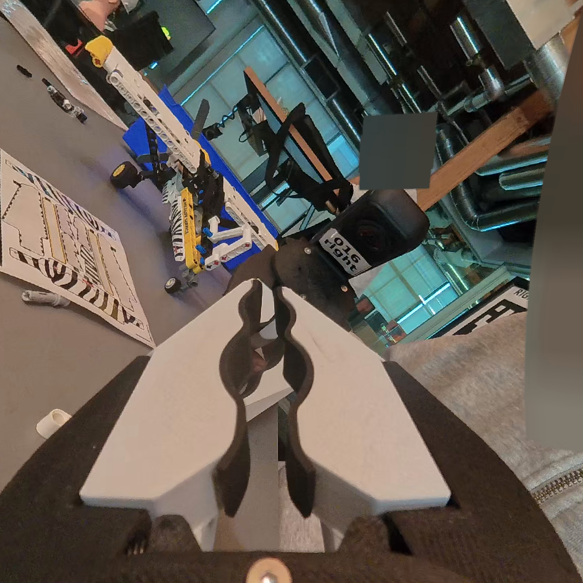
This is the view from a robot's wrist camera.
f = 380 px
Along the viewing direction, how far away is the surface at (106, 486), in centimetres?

Estimated at 6.1 cm.

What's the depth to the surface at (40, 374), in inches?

Its depth is about 5.8 in.

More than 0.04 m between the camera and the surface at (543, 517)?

yes

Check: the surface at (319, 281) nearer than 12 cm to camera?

no

